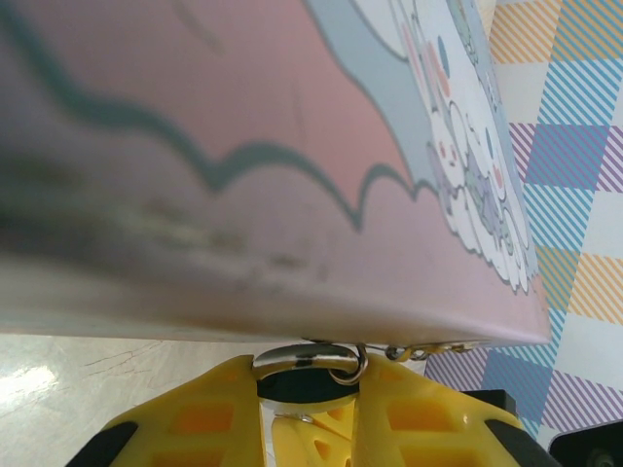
Q: Tell which is farther away: pixel <573, 386> or pixel <180, 353>.
A: pixel <573, 386>
Q: How far away does pixel <233, 351> sit from the point where this was shot? Give it in centimeters.
A: 19.9 cm
Q: How far is pixel <593, 328> from where the picture was taken? Give it in centimeters.
A: 52.9 cm
Q: Which of the two, pixel <524, 65> or pixel <163, 403>, is further from the camera?
A: pixel <524, 65>
